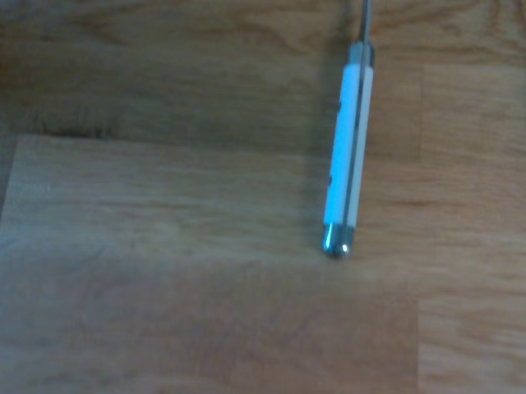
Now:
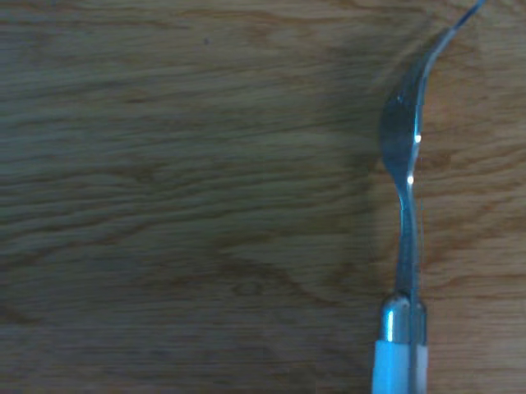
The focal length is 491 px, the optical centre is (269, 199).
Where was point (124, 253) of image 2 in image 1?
[181, 12]
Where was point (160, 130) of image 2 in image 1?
out of view
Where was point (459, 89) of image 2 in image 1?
out of view
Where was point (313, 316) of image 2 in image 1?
[290, 58]
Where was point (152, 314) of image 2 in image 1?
[194, 47]
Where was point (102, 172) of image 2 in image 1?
out of view
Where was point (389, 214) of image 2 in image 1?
[347, 5]
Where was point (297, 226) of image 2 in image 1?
[289, 7]
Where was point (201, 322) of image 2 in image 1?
[222, 55]
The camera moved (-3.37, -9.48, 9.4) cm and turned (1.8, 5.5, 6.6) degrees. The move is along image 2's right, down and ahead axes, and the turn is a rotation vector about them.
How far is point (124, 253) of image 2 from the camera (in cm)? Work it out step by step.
Same point in image 1: (181, 12)
Lens distortion: small
Without the rotation = (181, 12) rotated by (-1.8, -5.5, -6.6) degrees = (112, 39)
Shift in y = 39 - 253 = -214 px
Pixels from centre = 39 - 199 = -160 px
Depth = (focal length * move down - pixels from centre * move ahead) / shift = (491 * (-9.48) - (-160) * 9.4) / (-214) = (-4654.68 - (-1504)) / (-214) = -3150.68 / (-214) = 14.7 cm
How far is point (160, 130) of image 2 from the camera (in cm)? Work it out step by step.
Same point in image 1: out of view, so can't triangulate
Estimated depth: about 16.1 cm
